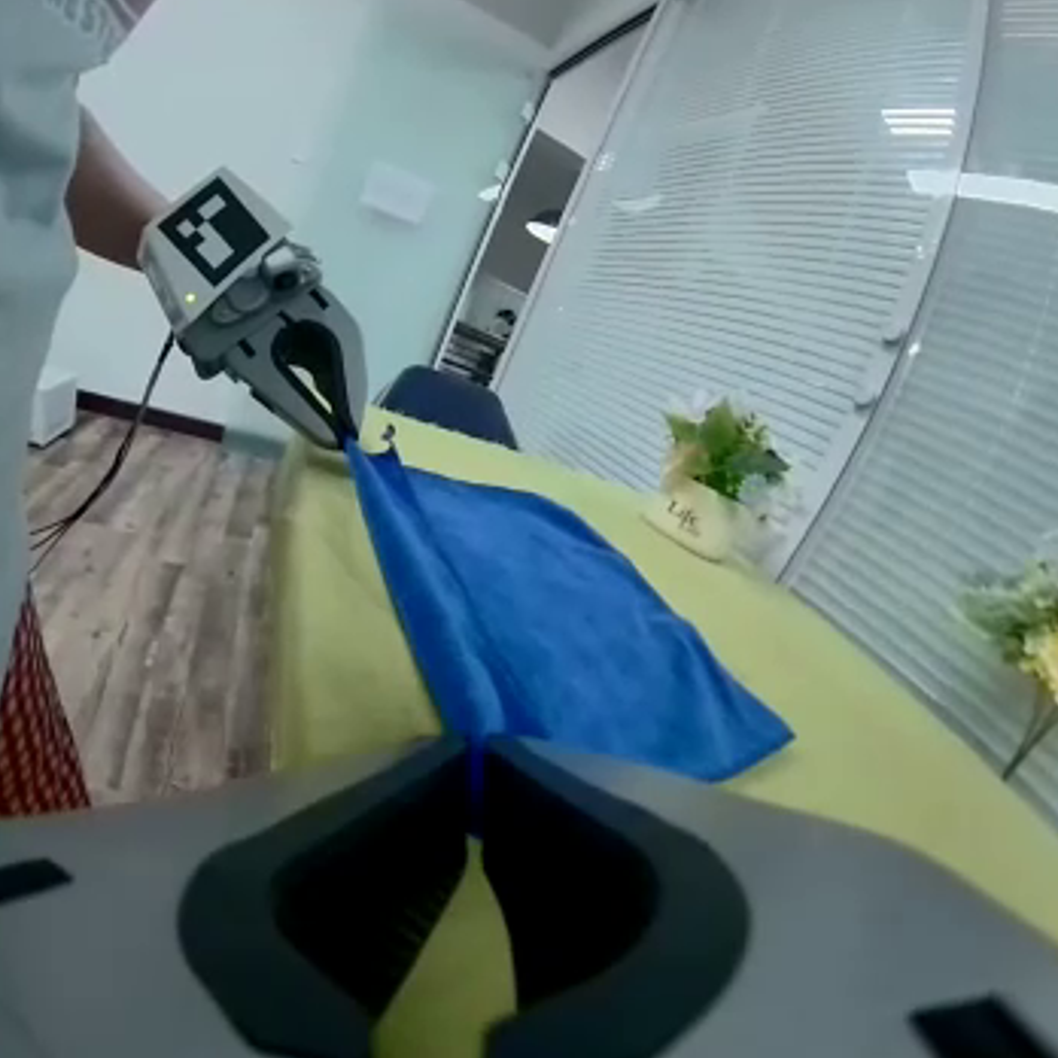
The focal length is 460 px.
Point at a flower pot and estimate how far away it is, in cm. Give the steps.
Location: (685, 512)
Opposite edges: (651, 495), (730, 535)
Apparent size = sqrt((730 - 651)**2 + (535 - 495)**2) = 89 px
True size ~ 10.8 cm
Depth = focal length * true size / apparent size = 460 * 10.8 / 89 = 55.8 cm
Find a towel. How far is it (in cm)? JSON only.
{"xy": [536, 633], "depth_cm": 22.2}
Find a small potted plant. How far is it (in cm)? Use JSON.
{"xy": [719, 448], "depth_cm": 49.7}
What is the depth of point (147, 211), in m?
0.279
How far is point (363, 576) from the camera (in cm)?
22.8
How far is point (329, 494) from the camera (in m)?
0.300
